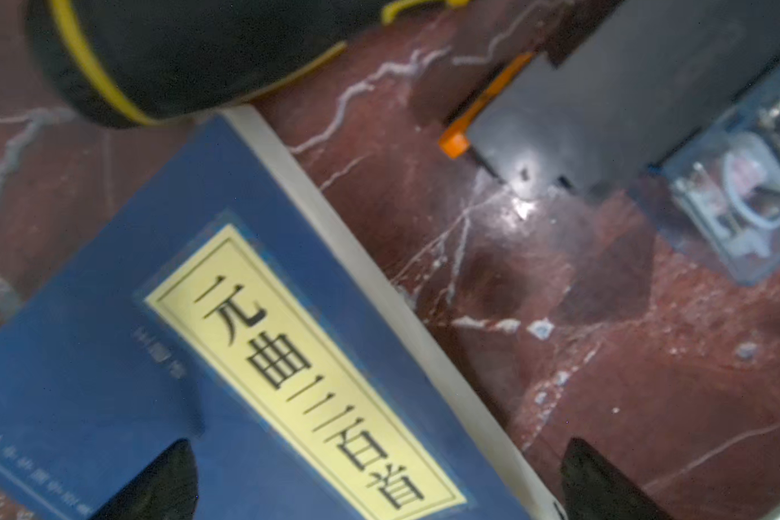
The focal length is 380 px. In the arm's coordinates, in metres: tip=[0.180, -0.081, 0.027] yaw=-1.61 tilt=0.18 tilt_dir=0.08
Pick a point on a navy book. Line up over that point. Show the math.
Navy book: at (221, 327)
Spot straight below the gripper: (378, 439)
Offset right in the image: about -0.038 m
Offset up in the image: about 0.030 m
Image right, in the arm's axes = (cos(yaw), sin(yaw)) = (cos(-1.61), sin(-1.61)) = (-0.039, -0.999)
Image up, in the arm's axes = (-sin(yaw), cos(yaw)) = (0.999, -0.039)
Move = offset right * image right + offset up * image up = -0.038 * (-0.039, -0.999) + 0.030 * (0.999, -0.039) = (0.031, 0.037) m
Target = tip + move = (0.180, -0.081) + (0.031, 0.037) = (0.211, -0.044) m
Distance to move = sqrt(0.031^2 + 0.037^2) = 0.048 m
Lined up to begin with (within 0.02 m)? 0.048 >= 0.02, so no
